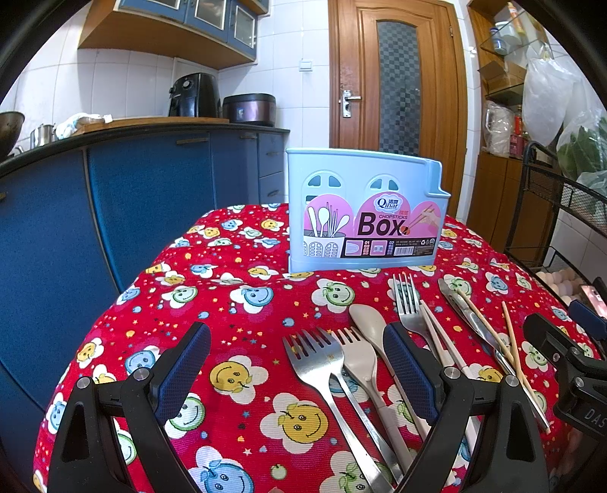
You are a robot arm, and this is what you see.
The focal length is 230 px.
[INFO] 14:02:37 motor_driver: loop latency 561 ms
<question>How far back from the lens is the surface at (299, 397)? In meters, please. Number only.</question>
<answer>0.129</answer>
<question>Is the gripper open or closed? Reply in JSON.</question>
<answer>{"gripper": "open"}</answer>
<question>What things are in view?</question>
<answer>Forks, spoon, chopsticks, blue box, tablecloth, cabinets, door, wire rack</answer>
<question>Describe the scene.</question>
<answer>A kitchen table with a red, smiley-flower cloth holds a light blue plastic box and a loose pile of forks and other utensils. Blue cabinets with a dark countertop and black appliances stand on the left, and a wooden door with a patterned glass panel is at the back. Black gripper fingers show in the foreground.</answer>
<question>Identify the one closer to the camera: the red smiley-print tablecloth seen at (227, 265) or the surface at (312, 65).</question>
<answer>red smiley-print tablecloth seen at (227, 265)</answer>
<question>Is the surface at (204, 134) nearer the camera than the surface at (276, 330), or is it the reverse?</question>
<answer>surface at (276, 330)</answer>
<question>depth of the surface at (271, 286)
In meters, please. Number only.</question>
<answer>0.221</answer>
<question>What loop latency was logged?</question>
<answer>561 ms</answer>
